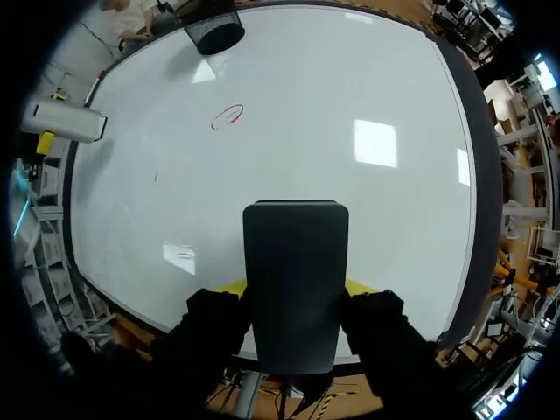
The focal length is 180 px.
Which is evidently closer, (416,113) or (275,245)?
(275,245)

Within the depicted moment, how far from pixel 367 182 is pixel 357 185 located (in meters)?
0.012

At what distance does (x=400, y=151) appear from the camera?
17.5 centimetres

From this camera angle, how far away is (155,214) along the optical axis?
19.3cm

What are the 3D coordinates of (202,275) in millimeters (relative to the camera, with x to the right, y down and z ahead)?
(-106, 76, 192)

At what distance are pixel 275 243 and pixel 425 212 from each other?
7.53 inches

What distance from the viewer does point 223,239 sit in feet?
0.619

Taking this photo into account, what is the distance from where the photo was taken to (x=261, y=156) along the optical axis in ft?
0.604

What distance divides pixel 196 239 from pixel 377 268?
0.207m

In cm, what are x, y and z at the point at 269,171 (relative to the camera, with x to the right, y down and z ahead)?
(-2.2, -4.1, 18.4)

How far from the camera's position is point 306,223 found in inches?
3.12

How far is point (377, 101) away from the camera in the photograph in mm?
175

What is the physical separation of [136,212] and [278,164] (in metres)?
0.215

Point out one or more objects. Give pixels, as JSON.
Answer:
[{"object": "red ring", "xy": [228, 116]}]

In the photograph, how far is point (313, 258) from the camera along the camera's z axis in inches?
3.15

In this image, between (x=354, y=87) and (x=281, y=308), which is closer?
(x=281, y=308)

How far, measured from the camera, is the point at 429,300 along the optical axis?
178 millimetres

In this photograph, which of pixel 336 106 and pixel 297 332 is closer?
pixel 297 332
